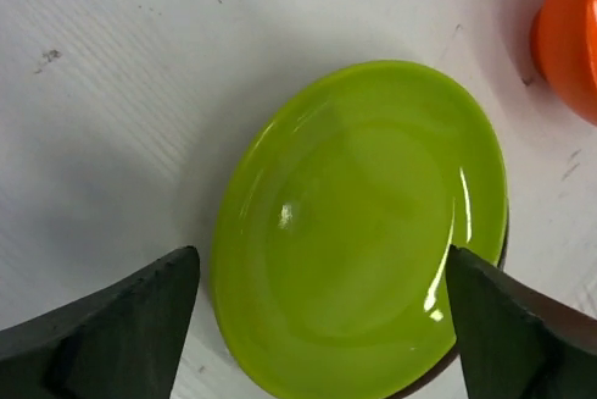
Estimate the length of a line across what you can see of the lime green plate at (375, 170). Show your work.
Actual size ≈ 15.4 cm
Edge pixels: (274, 394), (438, 74)
Size in pixels = √((438 − 274)² + (394 − 74)²) = 360 px
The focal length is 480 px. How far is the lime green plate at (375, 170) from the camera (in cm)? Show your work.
Distance = focal length × actual size ÷ size in pixels = 480 × 15.4 ÷ 360 = 20.5 cm
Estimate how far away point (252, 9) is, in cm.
18.9
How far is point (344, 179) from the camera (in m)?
0.21
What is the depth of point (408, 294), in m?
0.24
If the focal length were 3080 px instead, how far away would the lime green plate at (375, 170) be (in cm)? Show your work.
Distance = focal length × actual size ÷ size in pixels = 3080 × 15.4 ÷ 360 = 131.8 cm
